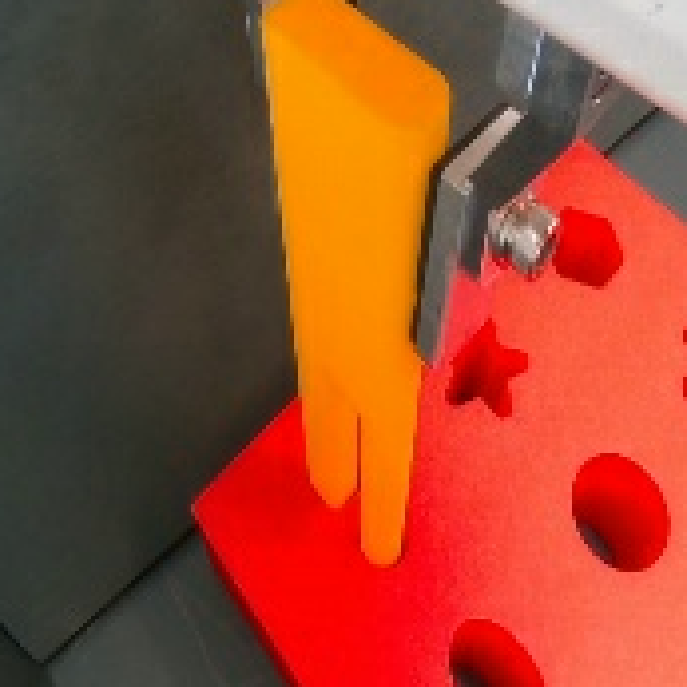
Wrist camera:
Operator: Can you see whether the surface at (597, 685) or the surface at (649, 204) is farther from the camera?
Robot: surface at (649, 204)
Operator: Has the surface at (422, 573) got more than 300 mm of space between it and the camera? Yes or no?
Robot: No
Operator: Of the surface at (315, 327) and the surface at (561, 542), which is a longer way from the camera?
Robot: surface at (561, 542)
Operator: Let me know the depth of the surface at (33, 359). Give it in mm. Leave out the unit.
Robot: 236
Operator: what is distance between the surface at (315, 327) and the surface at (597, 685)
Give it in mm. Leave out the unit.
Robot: 134
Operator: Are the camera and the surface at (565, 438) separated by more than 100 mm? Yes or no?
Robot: Yes
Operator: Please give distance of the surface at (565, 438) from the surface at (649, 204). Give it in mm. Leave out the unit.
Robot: 115
